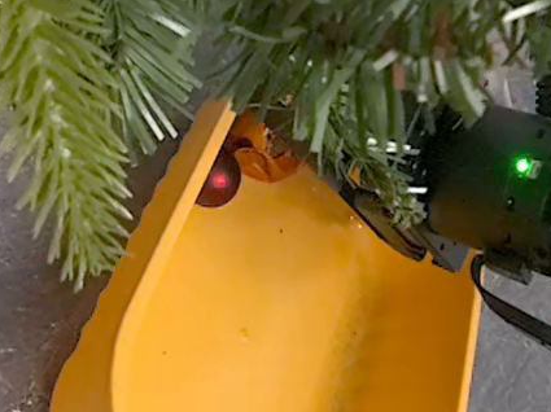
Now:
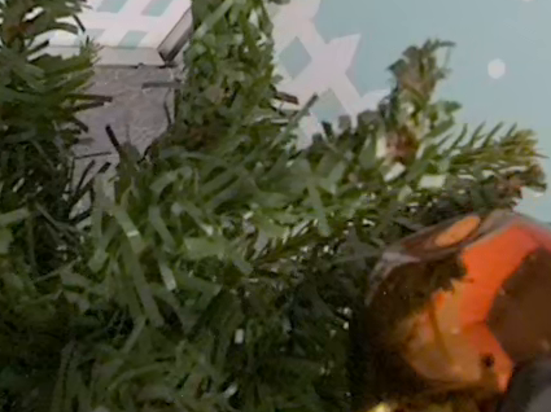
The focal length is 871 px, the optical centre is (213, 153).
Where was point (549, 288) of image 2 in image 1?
moved
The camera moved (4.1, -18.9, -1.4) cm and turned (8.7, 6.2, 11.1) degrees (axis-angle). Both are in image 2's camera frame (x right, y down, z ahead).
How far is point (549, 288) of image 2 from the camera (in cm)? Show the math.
Match in image 1: it moved, so can't triangulate
Depth by eye: about 13.2 cm
